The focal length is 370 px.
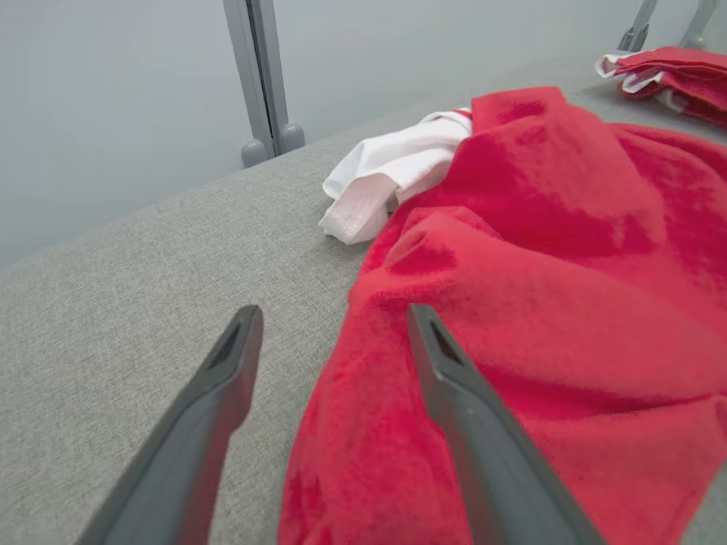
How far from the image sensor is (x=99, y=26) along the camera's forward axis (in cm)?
36.3

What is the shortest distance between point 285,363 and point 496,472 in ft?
0.384

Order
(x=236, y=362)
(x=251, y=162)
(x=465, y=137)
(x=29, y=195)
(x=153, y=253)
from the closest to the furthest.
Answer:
(x=236, y=362)
(x=465, y=137)
(x=153, y=253)
(x=29, y=195)
(x=251, y=162)

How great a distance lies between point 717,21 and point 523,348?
112.2 cm

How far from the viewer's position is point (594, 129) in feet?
0.554

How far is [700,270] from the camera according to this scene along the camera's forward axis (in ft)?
0.584

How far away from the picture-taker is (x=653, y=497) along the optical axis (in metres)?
0.121

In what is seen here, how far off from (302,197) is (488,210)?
0.130m

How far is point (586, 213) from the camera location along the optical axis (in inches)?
6.52

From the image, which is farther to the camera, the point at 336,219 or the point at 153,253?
the point at 153,253

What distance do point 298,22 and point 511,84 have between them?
301 mm

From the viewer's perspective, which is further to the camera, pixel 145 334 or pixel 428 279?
pixel 145 334

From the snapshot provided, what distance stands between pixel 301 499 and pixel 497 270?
3.76 inches

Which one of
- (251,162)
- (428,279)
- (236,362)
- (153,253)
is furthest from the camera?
(251,162)

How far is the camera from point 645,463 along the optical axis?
0.121 metres

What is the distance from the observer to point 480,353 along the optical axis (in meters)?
0.119

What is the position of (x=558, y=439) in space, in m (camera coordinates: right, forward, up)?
(0.061, 0.122, -0.052)

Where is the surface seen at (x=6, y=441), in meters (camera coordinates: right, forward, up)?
(-0.146, 0.143, -0.070)

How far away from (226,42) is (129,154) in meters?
0.187

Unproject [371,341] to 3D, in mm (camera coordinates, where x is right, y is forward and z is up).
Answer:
(2, 126, -23)

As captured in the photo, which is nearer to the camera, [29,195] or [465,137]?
[465,137]

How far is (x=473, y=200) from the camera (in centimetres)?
16.6

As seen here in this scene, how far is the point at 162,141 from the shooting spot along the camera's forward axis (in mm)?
476
